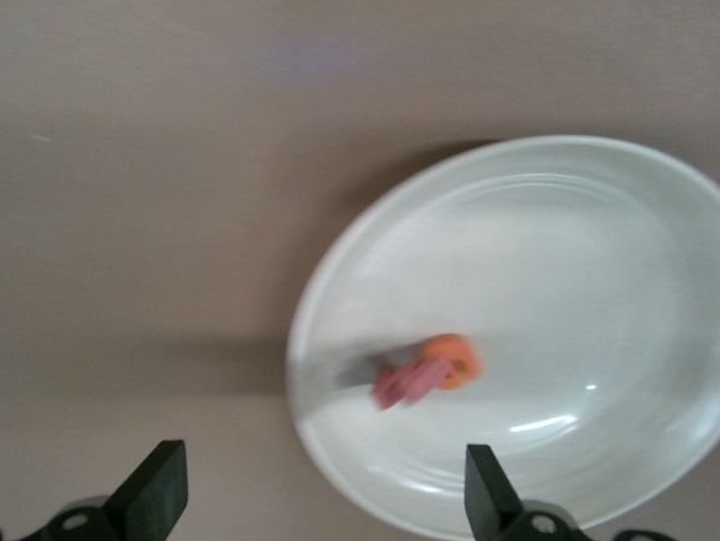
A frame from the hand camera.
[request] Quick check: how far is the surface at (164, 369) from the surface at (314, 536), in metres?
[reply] 0.132
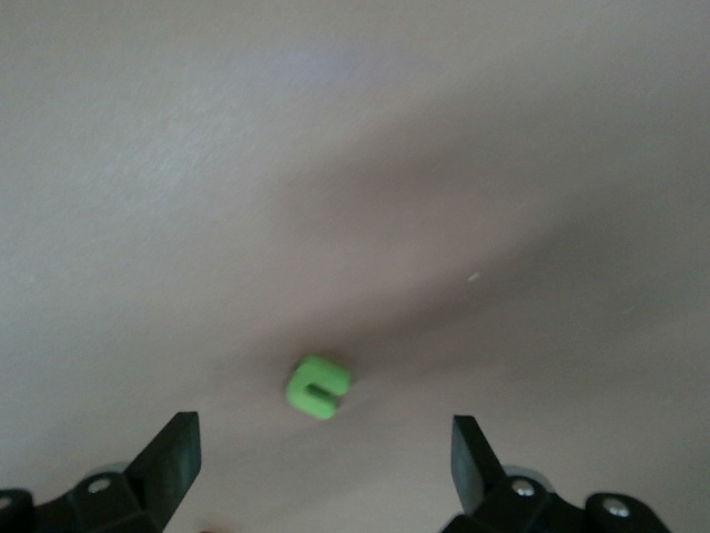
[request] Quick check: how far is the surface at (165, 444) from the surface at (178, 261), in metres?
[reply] 0.084
